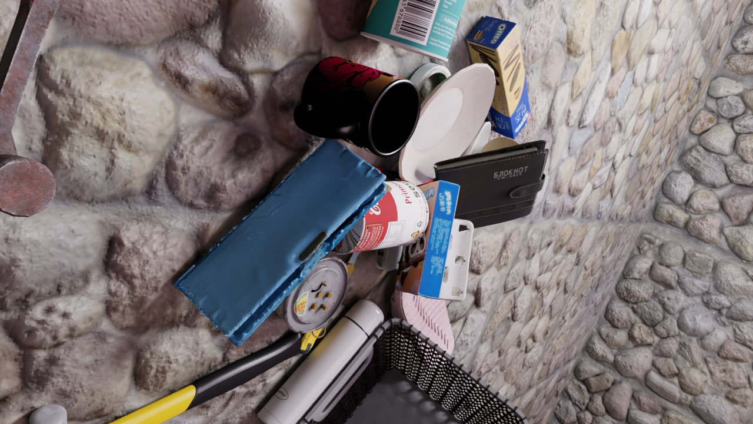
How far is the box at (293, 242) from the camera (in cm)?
56.0
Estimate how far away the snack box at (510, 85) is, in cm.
82.9
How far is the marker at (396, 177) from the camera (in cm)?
76.3
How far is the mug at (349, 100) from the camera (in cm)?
56.2
